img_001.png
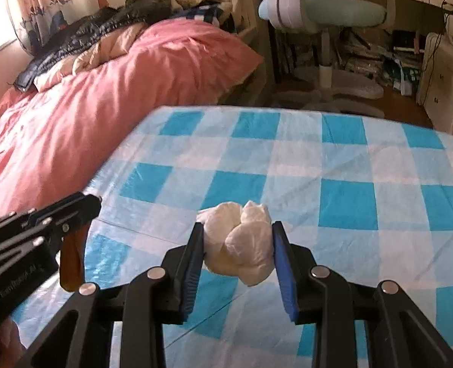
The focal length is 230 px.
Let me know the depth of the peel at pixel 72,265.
13.5 centimetres.
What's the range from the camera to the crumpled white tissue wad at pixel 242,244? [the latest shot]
10.4 centimetres.
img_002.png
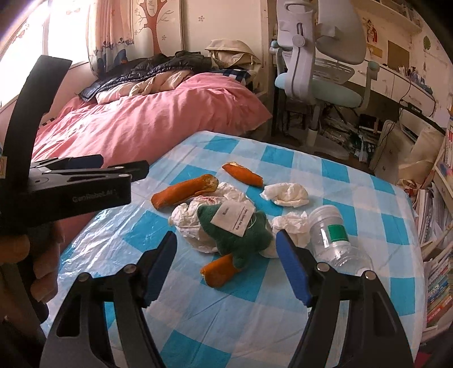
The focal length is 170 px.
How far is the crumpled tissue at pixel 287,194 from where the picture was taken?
22.0 centimetres.
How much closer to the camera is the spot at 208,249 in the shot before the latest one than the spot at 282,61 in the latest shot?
53.3 centimetres.
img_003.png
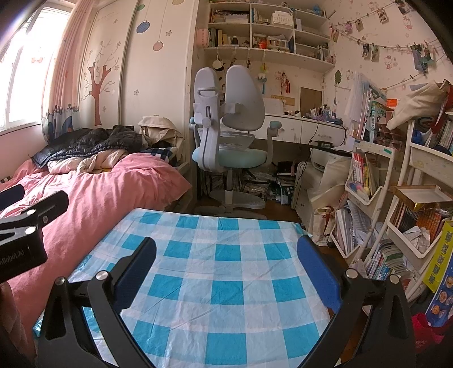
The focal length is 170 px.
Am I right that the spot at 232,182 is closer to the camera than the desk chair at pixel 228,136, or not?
No.
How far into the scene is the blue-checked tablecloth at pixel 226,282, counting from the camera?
28.9 centimetres.
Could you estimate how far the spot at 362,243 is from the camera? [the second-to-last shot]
16.5 centimetres.
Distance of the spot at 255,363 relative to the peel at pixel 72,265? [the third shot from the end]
14.6 centimetres.
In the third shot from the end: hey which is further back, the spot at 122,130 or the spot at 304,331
The spot at 122,130.
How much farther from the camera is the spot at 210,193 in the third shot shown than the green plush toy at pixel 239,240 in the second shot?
112.6 centimetres.
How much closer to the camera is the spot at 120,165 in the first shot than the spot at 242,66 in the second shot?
53.1 centimetres.
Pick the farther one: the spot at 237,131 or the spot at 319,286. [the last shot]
The spot at 237,131.
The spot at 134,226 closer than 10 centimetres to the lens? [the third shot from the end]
No.
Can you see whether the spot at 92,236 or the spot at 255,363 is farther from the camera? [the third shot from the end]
The spot at 92,236.
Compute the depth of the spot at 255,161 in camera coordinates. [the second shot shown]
29.5 centimetres.
